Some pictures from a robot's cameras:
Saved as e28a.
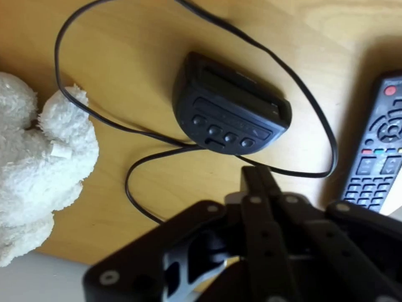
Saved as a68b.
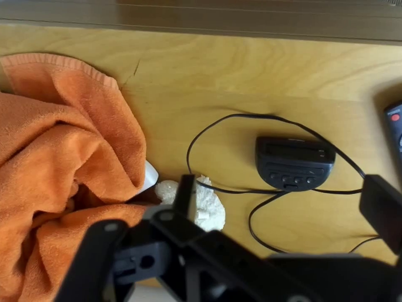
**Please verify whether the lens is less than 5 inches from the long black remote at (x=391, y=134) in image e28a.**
no

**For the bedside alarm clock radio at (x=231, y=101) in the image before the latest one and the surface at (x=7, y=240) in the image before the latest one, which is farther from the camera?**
surface at (x=7, y=240) in the image before the latest one

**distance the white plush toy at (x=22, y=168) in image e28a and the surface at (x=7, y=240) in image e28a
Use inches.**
4.0

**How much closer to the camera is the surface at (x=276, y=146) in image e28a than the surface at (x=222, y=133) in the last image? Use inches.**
4.0

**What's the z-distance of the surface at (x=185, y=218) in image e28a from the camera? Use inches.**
4.5

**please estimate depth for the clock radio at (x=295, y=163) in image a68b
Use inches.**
14.2

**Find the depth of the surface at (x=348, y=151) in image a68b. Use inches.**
15.1

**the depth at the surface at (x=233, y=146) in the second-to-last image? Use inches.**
10.1

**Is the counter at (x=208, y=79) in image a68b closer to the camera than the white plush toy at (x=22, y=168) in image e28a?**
no

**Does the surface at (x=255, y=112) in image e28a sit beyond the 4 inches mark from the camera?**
yes

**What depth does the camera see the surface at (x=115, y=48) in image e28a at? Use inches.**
9.5

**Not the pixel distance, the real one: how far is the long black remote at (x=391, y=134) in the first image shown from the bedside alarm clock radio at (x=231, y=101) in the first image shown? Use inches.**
5.8

